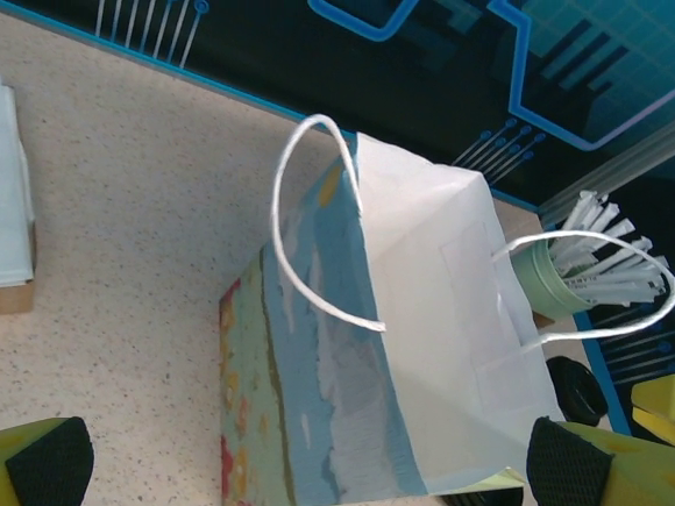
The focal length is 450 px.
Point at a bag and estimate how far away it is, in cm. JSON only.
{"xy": [345, 411], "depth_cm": 24.4}
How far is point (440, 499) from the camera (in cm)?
50.9
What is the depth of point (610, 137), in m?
0.792
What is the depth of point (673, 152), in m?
0.771
